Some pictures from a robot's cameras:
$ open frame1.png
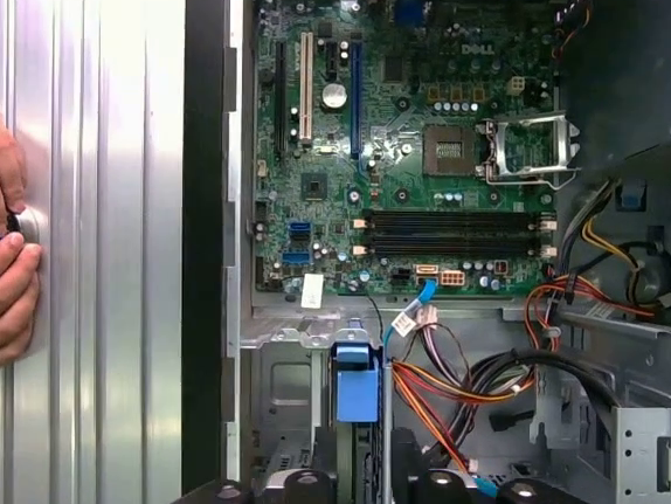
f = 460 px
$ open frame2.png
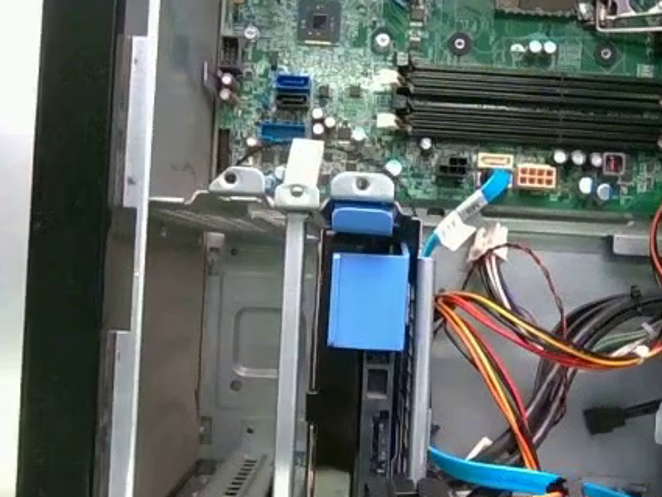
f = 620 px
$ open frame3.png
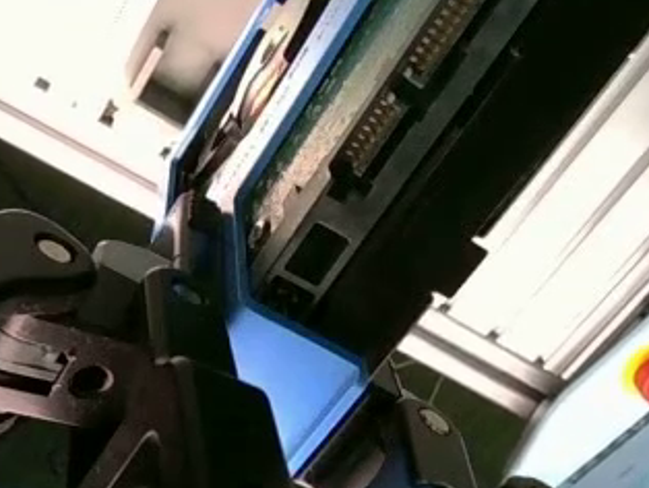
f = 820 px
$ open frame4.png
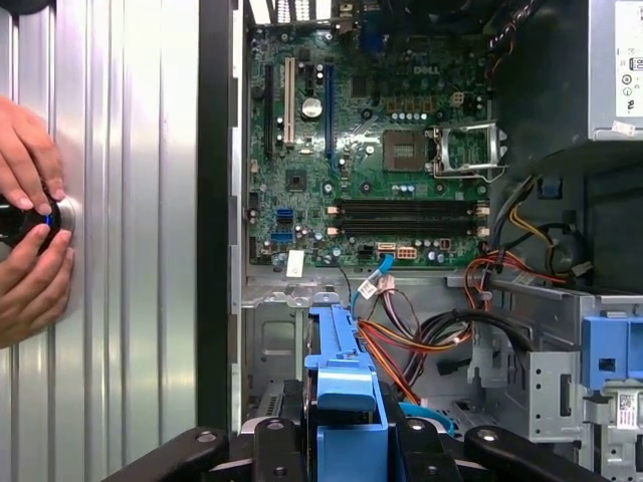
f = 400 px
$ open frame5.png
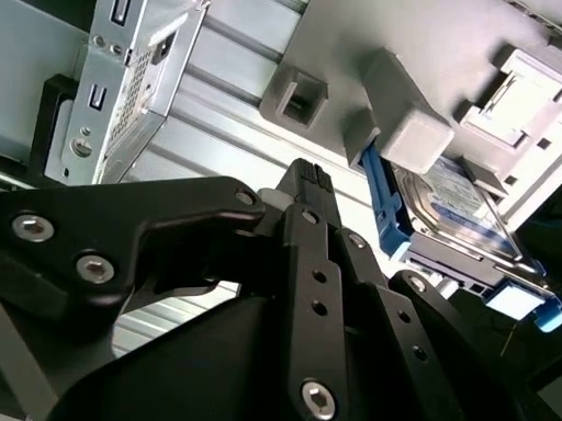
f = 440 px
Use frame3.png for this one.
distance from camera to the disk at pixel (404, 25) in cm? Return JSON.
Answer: {"answer_cm": 12.7}
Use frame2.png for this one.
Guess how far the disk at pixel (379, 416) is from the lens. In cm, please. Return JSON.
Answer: {"answer_cm": 17.2}
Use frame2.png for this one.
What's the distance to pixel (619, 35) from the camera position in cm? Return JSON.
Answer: {"answer_cm": 30.6}
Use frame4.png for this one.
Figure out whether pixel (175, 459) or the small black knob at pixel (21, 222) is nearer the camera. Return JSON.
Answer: {"answer": "pixel (175, 459)"}
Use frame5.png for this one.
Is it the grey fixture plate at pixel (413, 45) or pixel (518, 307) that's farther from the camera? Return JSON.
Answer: {"answer": "grey fixture plate at pixel (413, 45)"}
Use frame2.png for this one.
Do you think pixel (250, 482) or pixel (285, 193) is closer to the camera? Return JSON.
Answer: {"answer": "pixel (285, 193)"}
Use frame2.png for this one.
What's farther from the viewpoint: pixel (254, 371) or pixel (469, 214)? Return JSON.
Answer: {"answer": "pixel (254, 371)"}
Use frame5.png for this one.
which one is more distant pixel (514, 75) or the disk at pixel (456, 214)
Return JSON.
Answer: {"answer": "pixel (514, 75)"}
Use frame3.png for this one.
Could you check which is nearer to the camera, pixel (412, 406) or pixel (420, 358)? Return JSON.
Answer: {"answer": "pixel (412, 406)"}
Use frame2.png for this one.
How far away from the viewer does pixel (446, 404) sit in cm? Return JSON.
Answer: {"answer_cm": 31.8}
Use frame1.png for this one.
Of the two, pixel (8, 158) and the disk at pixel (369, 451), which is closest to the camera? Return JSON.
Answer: {"answer": "disk at pixel (369, 451)"}
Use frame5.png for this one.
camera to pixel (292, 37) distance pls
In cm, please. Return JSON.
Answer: {"answer_cm": 32.6}
